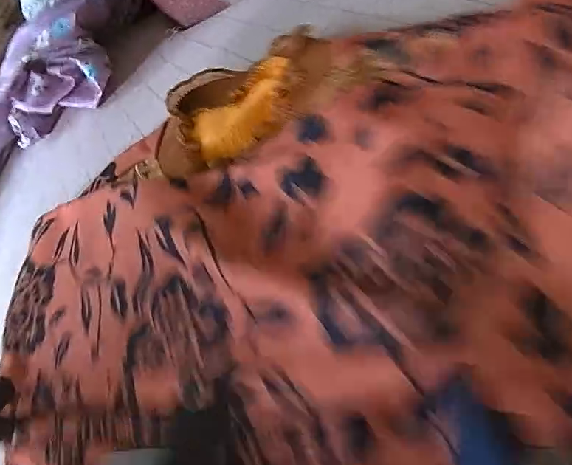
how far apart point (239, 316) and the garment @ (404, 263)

0.075 meters

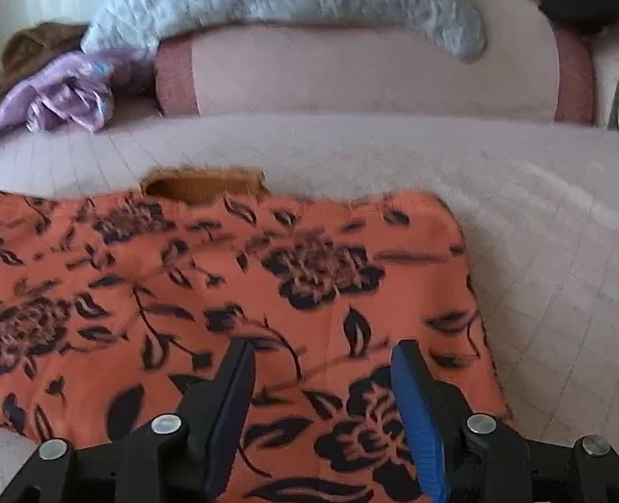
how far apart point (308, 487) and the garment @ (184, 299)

0.126 meters

